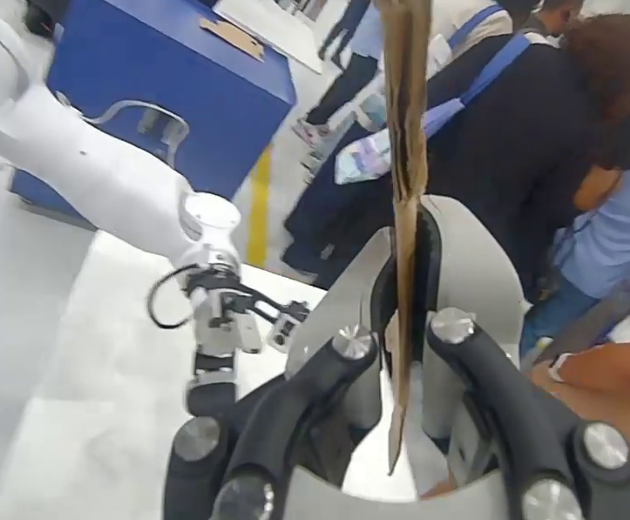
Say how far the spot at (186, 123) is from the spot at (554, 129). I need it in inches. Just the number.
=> 42.3
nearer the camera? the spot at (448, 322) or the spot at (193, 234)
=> spot at (448, 322)
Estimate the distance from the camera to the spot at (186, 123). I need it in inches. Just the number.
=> 52.6
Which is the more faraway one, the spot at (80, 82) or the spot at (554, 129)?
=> spot at (80, 82)
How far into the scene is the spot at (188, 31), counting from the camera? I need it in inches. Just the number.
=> 50.1
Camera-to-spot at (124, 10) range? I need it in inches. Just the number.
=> 43.8
